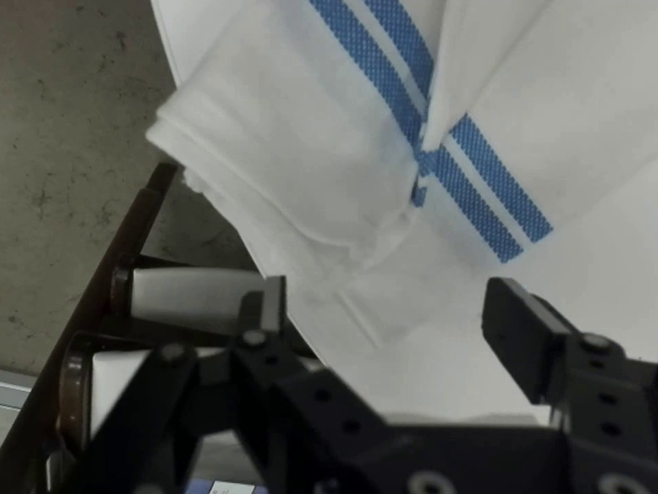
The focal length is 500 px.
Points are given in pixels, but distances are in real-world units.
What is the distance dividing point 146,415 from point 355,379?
19.3cm

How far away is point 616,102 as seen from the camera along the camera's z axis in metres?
0.22

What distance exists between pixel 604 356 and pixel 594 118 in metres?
0.13

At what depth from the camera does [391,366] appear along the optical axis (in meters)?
0.27

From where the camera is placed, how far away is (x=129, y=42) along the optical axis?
0.88 meters

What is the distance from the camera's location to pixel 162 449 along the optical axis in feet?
0.28

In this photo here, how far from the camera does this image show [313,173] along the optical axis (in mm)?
212

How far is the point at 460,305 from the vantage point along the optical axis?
25.8 cm

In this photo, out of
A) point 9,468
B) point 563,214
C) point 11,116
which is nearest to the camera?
point 563,214

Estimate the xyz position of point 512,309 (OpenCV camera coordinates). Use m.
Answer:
(0.054, 0.019, 0.154)

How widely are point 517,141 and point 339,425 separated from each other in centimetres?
17.3

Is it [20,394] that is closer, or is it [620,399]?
[620,399]

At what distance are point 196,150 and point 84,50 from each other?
84.0 cm

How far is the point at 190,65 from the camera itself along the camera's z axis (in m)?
0.20

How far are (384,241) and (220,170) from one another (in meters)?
0.08

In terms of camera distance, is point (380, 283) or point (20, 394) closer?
point (380, 283)

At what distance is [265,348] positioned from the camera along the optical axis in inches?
4.60

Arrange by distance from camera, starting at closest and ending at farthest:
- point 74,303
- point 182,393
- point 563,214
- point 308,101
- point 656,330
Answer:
point 182,393 < point 308,101 < point 563,214 < point 656,330 < point 74,303

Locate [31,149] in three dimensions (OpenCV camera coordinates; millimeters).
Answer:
(-582, -190, 944)

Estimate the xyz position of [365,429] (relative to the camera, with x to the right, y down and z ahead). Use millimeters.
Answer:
(6, 31, 87)

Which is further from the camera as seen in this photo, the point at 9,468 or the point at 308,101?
the point at 9,468

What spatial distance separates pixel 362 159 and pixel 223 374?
0.401 ft

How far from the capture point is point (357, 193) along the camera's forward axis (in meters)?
0.22
